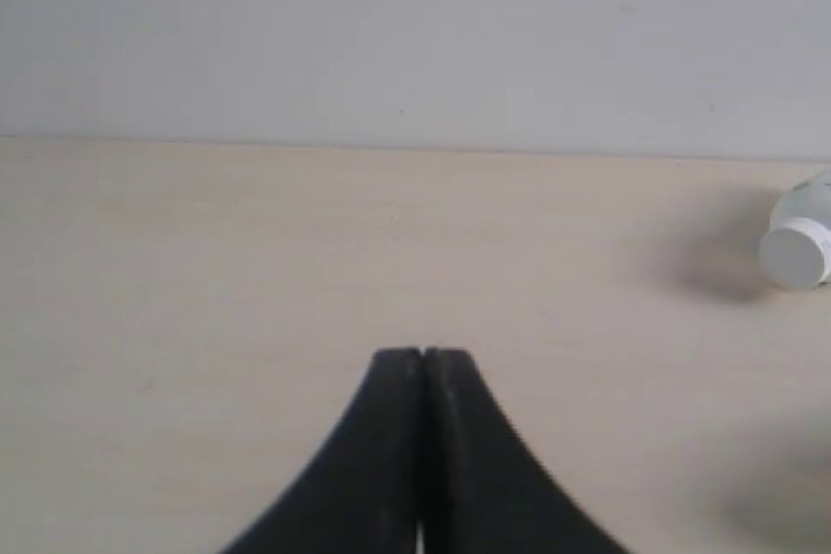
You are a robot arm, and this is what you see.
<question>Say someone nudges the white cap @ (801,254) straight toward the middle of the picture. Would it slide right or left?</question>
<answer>left</answer>
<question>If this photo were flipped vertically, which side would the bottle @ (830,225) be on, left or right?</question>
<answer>right</answer>
